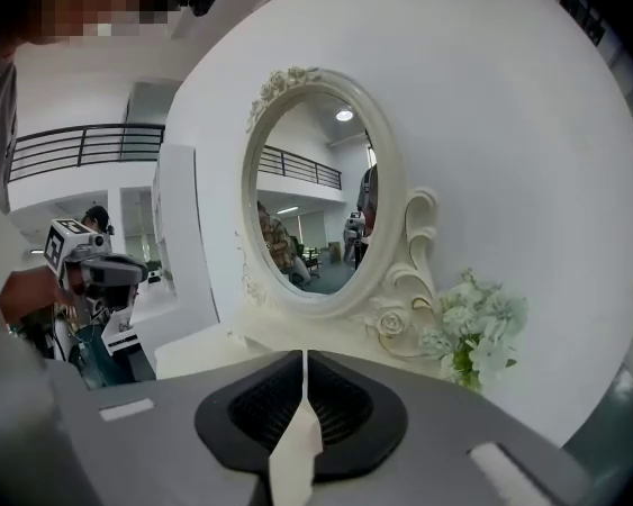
Compute the depth of the point at column 240, row 282 in camera coordinates. -> about 72.5 centimeters
Give me the depth of the point at column 317, row 305. -> about 42.4 centimeters
Is the point at column 163, row 171 nearer the camera than the point at column 433, row 274 is? -> no
